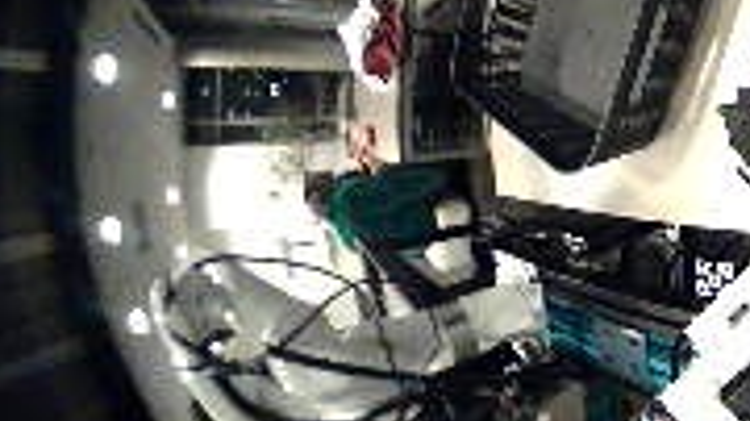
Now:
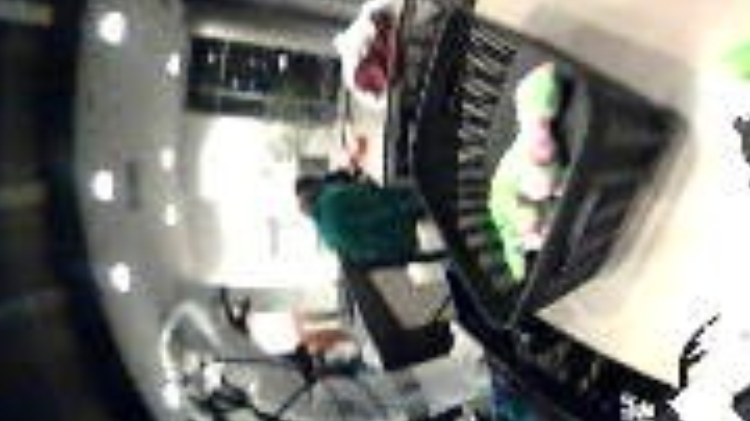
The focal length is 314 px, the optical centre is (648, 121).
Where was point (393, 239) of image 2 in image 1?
[414, 223]
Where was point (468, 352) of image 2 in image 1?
[517, 277]
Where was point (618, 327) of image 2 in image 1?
[683, 189]
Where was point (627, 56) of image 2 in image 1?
out of view
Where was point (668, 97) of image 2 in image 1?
out of view
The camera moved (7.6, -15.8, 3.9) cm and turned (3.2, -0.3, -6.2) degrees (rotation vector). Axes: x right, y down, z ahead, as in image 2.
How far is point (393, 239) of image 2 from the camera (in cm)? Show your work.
In image 1: (414, 223)
Lens distortion: too large to triangulate
Estimated depth ~ 155.0 cm
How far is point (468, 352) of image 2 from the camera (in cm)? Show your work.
In image 1: (517, 277)
Lens distortion: too large to triangulate
Estimated depth ~ 45.8 cm
